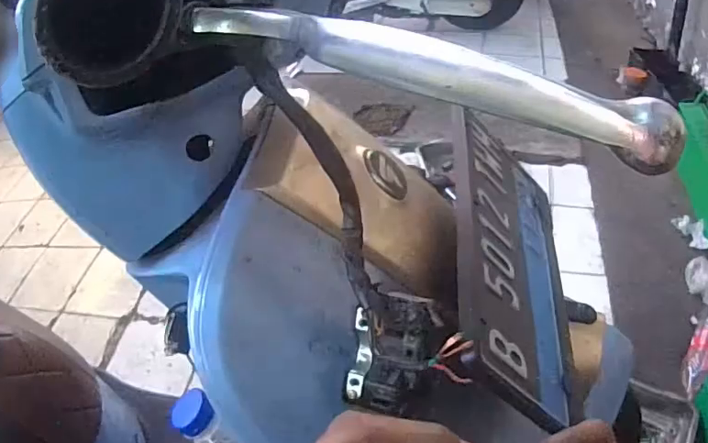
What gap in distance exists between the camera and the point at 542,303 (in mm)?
404

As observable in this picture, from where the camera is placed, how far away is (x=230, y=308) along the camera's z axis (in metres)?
0.284

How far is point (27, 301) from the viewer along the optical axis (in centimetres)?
185.5

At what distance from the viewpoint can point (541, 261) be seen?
0.446 meters

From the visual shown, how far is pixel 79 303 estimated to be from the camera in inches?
68.49

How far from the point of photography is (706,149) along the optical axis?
158.0 cm

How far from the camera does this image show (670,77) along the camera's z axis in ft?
7.311

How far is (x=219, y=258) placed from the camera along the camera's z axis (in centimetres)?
29.4

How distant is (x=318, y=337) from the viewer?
0.995ft
